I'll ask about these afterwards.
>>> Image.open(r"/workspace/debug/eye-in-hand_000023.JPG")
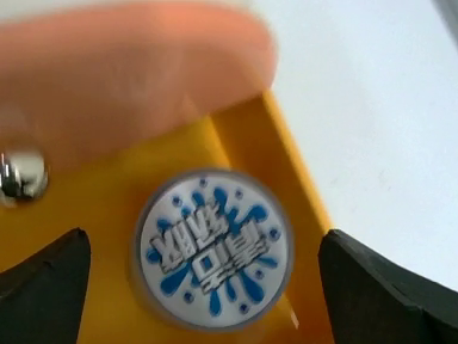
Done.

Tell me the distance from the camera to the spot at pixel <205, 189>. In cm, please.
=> 18.6
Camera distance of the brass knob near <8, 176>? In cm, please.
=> 12.6
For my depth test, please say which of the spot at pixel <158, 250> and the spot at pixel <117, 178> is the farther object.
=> spot at pixel <117, 178>
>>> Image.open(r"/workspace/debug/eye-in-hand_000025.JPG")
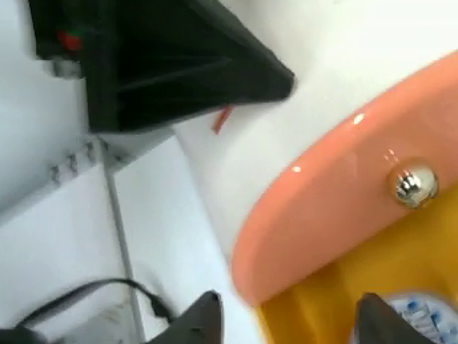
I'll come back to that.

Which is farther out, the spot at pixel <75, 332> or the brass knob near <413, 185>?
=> spot at pixel <75, 332>
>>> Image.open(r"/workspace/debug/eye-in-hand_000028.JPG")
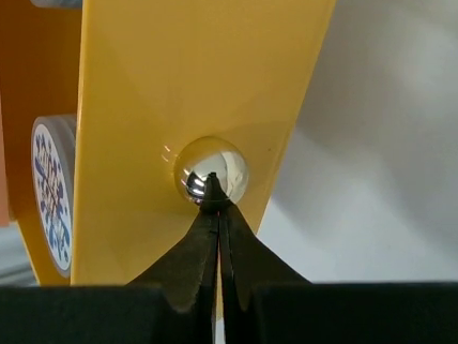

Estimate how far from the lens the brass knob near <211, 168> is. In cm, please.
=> 12.8
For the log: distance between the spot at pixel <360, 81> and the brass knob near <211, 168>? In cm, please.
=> 14.6
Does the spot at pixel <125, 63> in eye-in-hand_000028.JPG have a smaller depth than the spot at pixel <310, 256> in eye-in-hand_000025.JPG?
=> Yes
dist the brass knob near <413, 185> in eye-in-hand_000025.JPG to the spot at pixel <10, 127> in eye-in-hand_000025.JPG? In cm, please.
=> 60.2
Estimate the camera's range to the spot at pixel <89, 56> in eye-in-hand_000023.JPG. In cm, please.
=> 11.3
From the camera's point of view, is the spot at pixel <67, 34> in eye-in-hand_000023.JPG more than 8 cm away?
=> Yes
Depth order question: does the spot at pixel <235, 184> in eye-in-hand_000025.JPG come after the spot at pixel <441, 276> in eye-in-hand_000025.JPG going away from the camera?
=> No
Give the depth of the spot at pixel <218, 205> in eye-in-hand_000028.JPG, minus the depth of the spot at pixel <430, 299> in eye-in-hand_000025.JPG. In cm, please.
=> -10.9
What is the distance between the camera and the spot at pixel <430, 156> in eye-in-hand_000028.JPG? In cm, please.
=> 21.4
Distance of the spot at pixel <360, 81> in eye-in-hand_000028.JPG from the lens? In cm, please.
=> 23.8
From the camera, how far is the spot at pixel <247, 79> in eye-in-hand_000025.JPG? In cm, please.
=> 21.5
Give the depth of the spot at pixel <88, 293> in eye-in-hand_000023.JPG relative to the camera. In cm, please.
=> 23.0
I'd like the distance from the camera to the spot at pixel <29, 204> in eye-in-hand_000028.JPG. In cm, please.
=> 24.9
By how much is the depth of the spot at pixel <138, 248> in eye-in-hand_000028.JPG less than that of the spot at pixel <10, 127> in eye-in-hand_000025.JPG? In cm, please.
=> 55.9
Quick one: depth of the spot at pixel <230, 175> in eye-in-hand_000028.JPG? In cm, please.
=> 13.0
